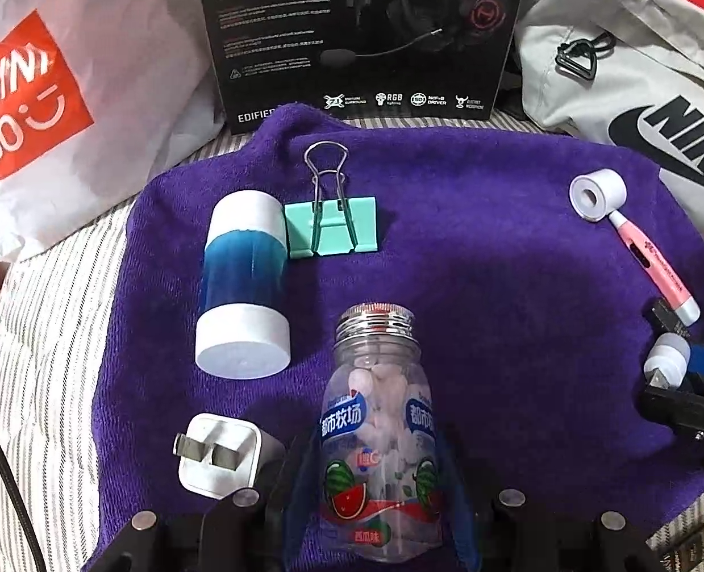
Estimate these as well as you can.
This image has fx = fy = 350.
Prompt: Estimate how far from the lens the purple towel at [496, 290] is.
[A] 73 millimetres
[B] 154 millimetres
[C] 106 millimetres
[D] 225 millimetres
Response: [B] 154 millimetres

Prompt: What is the distance between the camera and the surface at [607, 316]?
[A] 145 millimetres
[B] 310 millimetres
Response: [A] 145 millimetres

Prompt: does the camera sit more than 70 millimetres from the surface at [630, 429]
[A] No
[B] Yes
Response: [B] Yes

Prompt: What's the camera's distance to the surface at [329, 143]?
[A] 158 millimetres
[B] 339 millimetres
[C] 1554 millimetres
[D] 726 millimetres
Response: [A] 158 millimetres

Prompt: What distance is the surface at [257, 545] from the camera at?
[A] 59 millimetres
[B] 105 millimetres
Response: [A] 59 millimetres

